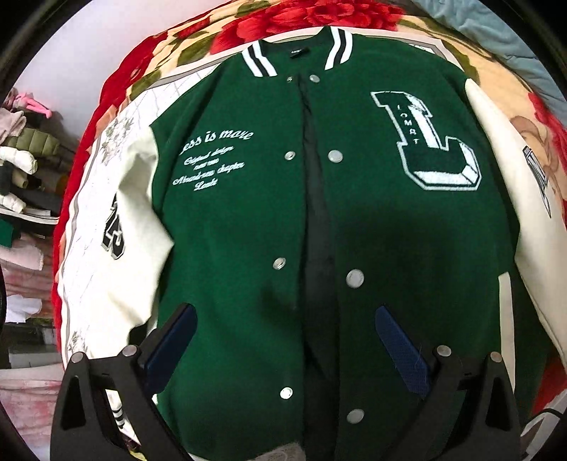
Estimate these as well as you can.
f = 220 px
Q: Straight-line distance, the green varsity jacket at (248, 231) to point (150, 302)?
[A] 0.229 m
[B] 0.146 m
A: B
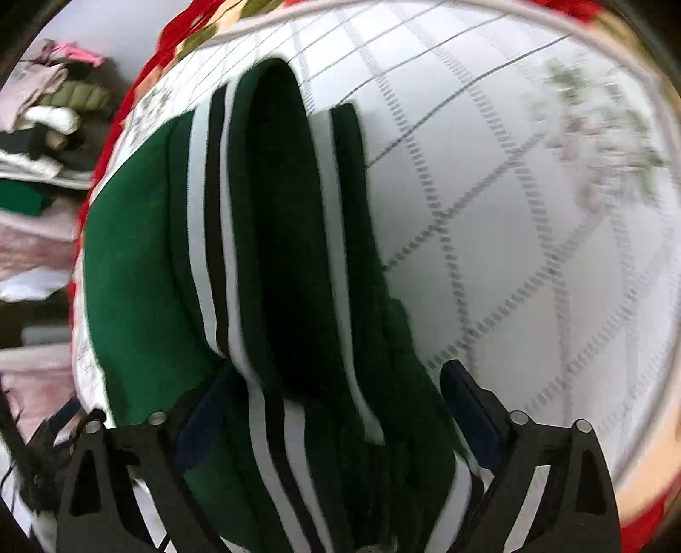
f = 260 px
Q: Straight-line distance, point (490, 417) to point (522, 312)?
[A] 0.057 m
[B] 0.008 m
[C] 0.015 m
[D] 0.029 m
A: A
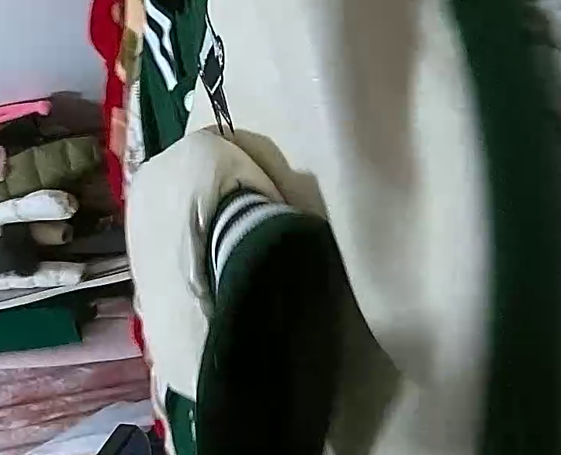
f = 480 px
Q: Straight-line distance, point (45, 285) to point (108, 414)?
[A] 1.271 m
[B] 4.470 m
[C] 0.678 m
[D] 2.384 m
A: C
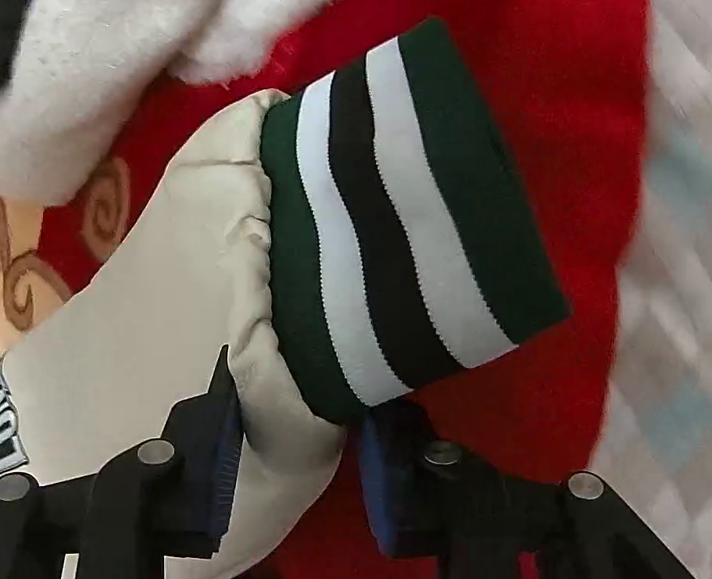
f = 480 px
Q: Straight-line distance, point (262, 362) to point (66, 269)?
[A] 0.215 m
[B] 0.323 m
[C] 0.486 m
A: A
